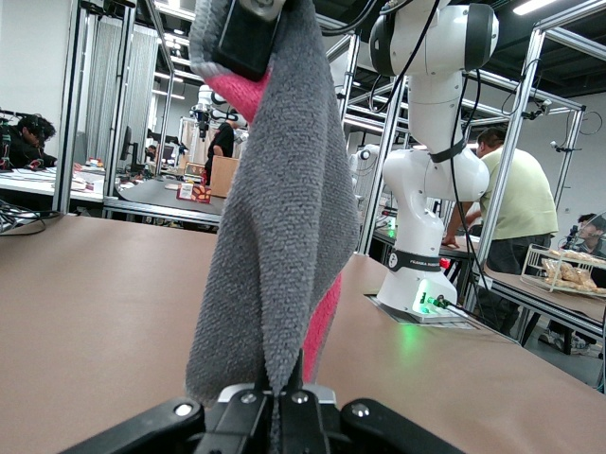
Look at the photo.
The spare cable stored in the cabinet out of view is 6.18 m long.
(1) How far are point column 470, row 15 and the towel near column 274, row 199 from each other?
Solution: approx. 64.5 cm
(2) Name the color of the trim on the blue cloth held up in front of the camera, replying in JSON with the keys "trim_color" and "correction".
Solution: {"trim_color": "pink", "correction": "The cloth is gray, not blue."}
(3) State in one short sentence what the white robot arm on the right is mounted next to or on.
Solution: The white robot arm is mounted on the brown-topped table.
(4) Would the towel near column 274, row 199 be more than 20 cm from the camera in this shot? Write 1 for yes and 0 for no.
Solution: 0
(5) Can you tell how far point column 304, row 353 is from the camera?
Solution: approx. 16.3 cm
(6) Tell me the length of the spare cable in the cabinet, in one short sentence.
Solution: The spare cable in the cabinet is 6.18 m long.
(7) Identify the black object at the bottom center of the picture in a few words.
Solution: A robot gripper
